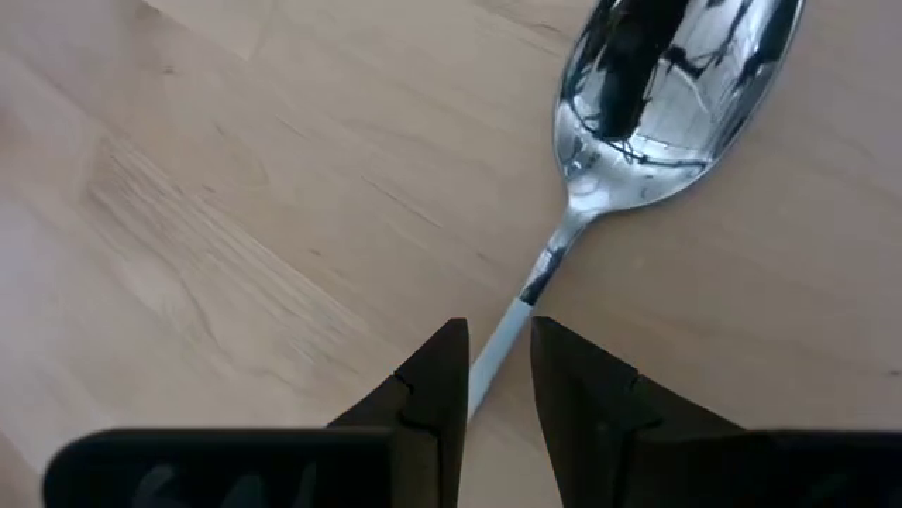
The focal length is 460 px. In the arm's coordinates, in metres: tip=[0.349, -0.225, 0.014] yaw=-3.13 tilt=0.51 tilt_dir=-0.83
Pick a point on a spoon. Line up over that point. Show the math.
Spoon: at (674, 62)
Going straight down, the gripper lands at: (509, 326)
Gap right in the picture ≈ 0.039 m
Gap up in the picture ≈ 0.058 m
Picture right, in the arm's axes = (cos(yaw), sin(yaw)) = (cos(-3.13), sin(-3.13)) = (-1.000, -0.012)
Picture up, in the arm's axes = (-sin(yaw), cos(yaw)) = (0.012, -1.000)
Move = gap right * picture right + gap up * picture up = 0.039 * (-1.000, -0.012) + 0.058 * (0.012, -1.000) = (-0.038, -0.058) m
New position = tip + move = (0.349, -0.225) + (-0.038, -0.058) = (0.311, -0.283) m
Length of the move = sqrt((-0.038)^2 + (-0.058)^2) = 0.069 m
Already lined up (within 0.02 m)? 0.069 >= 0.02, so no
